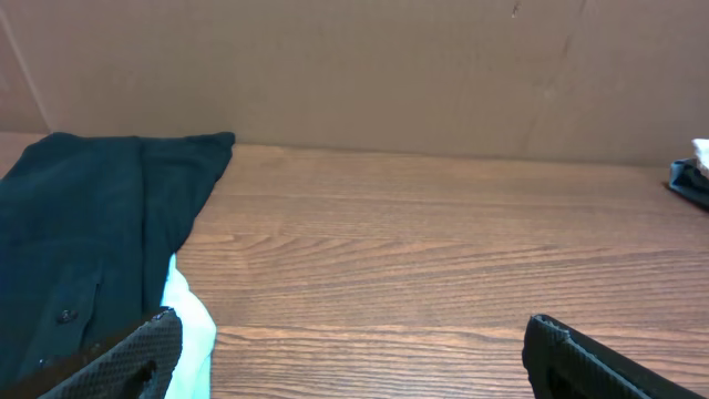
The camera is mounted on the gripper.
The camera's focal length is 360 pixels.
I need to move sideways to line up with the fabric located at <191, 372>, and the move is 114 millimetres to the left.
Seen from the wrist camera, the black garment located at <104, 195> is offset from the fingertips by 278 millimetres to the left.
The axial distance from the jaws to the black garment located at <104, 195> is 285 millimetres.
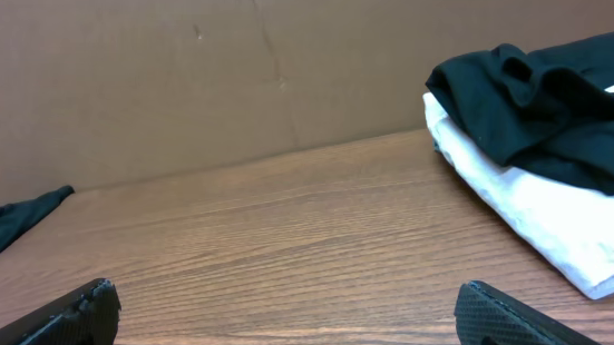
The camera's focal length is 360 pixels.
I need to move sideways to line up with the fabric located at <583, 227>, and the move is 219 millimetres to the right.
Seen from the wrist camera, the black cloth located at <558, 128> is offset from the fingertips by 219 millimetres to the right.
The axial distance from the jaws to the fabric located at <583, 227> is 153 millimetres.
